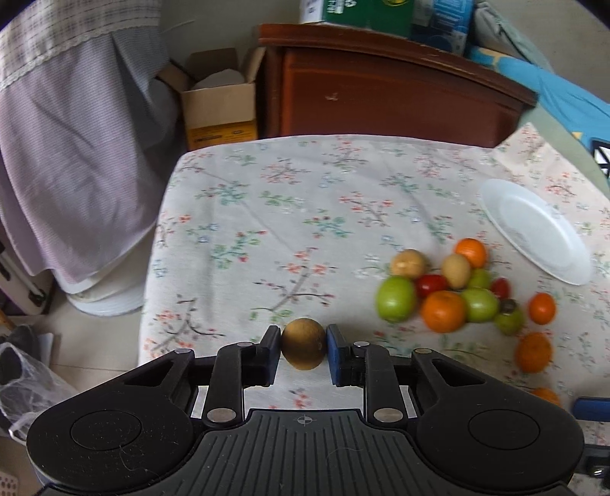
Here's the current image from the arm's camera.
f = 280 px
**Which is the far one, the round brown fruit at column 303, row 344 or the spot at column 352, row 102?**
The spot at column 352, row 102 sits farther back.

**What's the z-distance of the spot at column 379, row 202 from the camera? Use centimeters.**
29.3 centimeters or so.

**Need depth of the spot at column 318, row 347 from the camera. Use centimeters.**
13.4 centimeters from the camera.

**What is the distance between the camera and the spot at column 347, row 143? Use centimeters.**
Its depth is about 37.4 centimeters.

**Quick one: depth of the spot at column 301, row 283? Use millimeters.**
Depth: 215 millimeters.

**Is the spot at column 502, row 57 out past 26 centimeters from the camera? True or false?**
true

